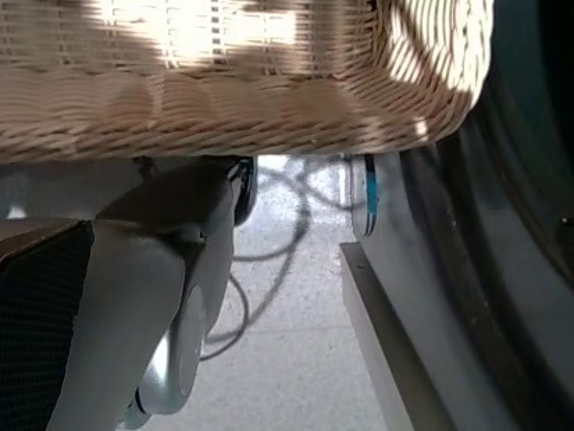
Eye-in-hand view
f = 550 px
Work out how far the point at <210, 82> is from the camera's viewpoint. [cm] Round it. Return JSON.
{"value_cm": 23}

Camera-to-point at <307, 95> range? [cm] Round it. Return JSON.
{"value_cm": 23}

What's the length of the vector from the point at <230, 54> to the point at <41, 2>? [cm] Round it. Return JSON.
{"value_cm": 8}

